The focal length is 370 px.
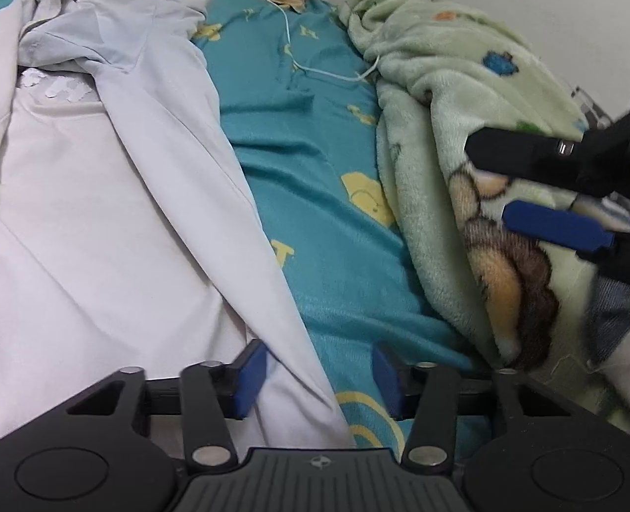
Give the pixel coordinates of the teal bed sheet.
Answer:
[313,153]

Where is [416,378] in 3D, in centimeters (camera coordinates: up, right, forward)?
(-3.6, 3.0, 10.1)

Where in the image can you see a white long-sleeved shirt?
(70, 193)

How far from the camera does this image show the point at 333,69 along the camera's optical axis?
0.591 metres

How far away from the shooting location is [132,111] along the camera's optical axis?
0.758 ft

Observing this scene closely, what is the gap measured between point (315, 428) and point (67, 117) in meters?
0.275

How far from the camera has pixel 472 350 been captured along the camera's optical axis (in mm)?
287

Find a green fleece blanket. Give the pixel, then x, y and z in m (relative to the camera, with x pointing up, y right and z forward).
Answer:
[456, 123], at (0.124, 0.132, 0.312)

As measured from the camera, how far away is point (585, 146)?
91mm

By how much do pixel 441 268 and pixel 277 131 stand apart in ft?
0.650

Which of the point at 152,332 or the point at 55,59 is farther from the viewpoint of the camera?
the point at 55,59

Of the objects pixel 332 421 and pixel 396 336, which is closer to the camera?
pixel 332 421

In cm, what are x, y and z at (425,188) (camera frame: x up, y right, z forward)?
(6.3, 10.1, 32.5)

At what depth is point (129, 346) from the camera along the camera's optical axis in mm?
152

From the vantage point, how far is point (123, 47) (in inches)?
10.96

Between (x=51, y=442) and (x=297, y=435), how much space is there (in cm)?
12.2

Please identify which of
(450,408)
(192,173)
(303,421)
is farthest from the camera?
(192,173)

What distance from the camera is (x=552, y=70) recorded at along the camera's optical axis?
63.7cm

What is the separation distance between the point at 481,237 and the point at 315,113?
0.974 ft

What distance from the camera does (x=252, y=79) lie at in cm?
42.2
